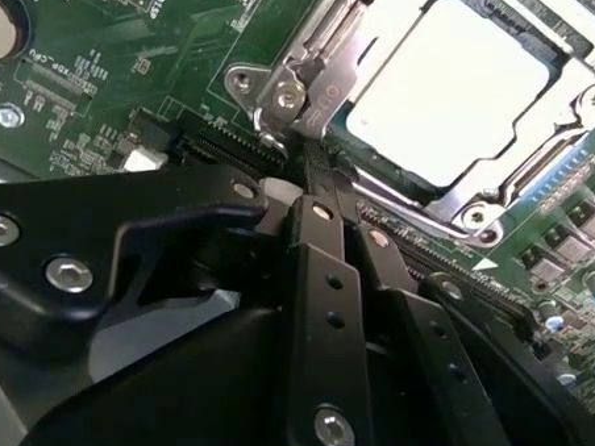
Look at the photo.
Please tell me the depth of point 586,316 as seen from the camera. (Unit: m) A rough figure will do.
0.19

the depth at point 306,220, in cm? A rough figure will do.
11

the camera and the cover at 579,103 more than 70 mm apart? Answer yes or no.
Yes.

